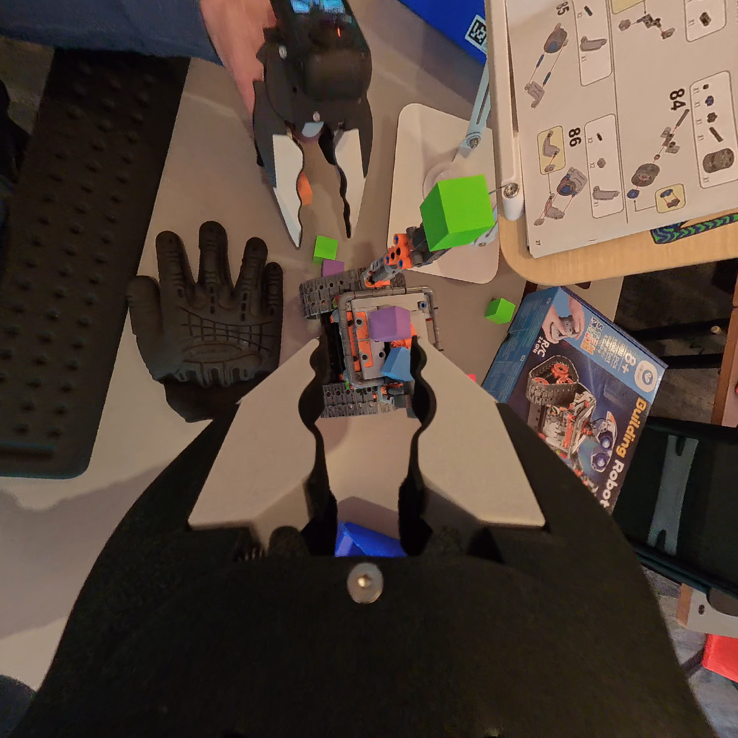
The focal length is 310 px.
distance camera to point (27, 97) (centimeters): 114.3
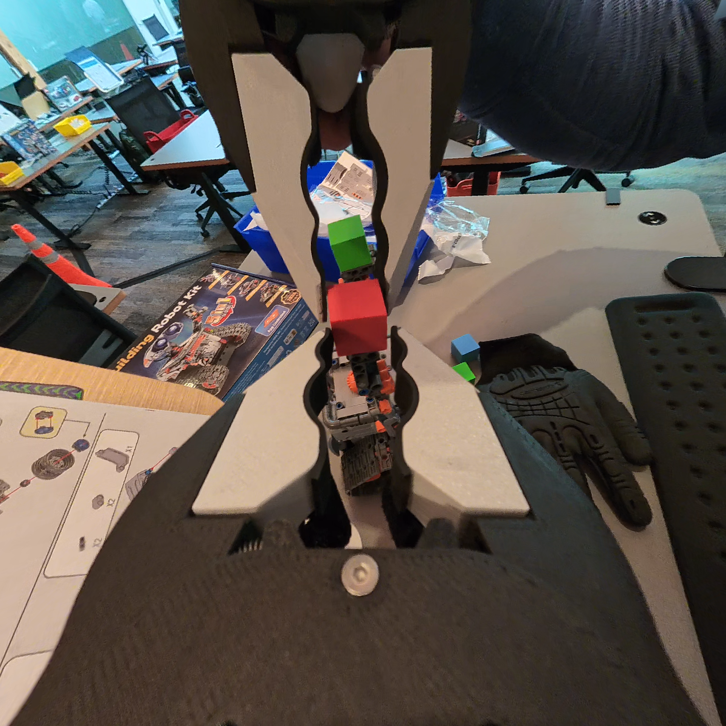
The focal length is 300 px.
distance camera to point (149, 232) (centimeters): 320.5
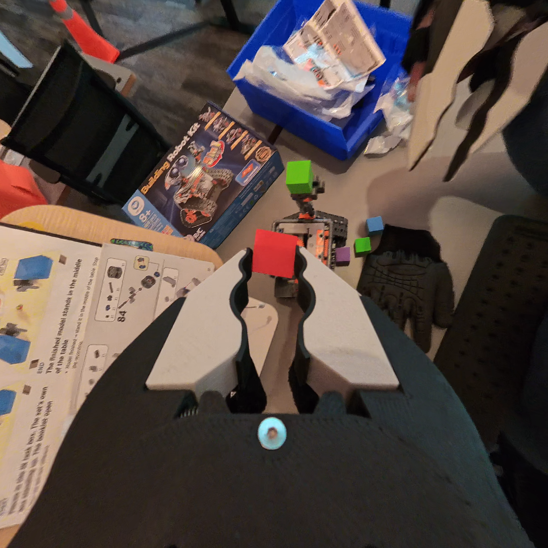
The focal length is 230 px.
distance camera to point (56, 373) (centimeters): 23.6
